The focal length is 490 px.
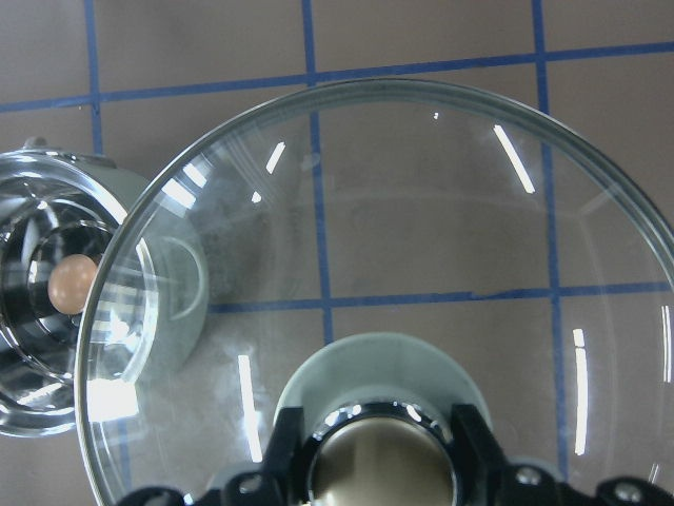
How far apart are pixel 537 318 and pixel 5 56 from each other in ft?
2.129

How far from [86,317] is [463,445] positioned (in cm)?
14.7

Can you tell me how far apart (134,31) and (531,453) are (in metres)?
0.619

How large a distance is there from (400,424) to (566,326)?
0.431 m

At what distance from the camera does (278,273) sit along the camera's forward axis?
0.507 m

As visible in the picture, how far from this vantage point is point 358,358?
0.150 metres

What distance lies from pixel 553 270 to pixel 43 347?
20.67 inches

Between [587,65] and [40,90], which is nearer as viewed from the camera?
[587,65]

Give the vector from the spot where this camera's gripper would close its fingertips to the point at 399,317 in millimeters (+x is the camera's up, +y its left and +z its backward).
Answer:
(-12, -49, -355)

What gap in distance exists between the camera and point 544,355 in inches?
19.81

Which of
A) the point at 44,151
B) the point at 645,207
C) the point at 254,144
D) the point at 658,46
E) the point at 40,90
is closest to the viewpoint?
the point at 645,207

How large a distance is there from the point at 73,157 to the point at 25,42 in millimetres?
226

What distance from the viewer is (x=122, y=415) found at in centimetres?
20.4

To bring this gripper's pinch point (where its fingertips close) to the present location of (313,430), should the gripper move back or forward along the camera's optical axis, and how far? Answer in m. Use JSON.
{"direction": "back", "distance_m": 0.023}

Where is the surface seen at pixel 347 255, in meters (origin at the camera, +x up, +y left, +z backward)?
(-0.006, -0.004, -0.515)

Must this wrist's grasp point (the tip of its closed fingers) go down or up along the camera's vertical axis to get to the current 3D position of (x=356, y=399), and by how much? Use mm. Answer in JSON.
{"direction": "up", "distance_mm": 18}

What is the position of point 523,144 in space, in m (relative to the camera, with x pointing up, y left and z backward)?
(0.041, -0.071, -0.191)

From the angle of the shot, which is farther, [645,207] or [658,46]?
[658,46]

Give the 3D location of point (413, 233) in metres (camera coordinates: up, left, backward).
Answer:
(0.017, -0.073, -0.511)

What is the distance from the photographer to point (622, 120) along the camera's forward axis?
489 millimetres

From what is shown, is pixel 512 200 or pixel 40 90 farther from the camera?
pixel 40 90

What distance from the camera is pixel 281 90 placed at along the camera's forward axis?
51.9 centimetres

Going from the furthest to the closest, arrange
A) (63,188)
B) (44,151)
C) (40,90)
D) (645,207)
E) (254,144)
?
(40,90)
(63,188)
(44,151)
(254,144)
(645,207)

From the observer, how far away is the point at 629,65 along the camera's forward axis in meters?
0.486

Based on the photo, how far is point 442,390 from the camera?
146 millimetres

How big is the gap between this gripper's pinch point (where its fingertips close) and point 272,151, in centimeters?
11.8

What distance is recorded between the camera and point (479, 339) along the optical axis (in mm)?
509
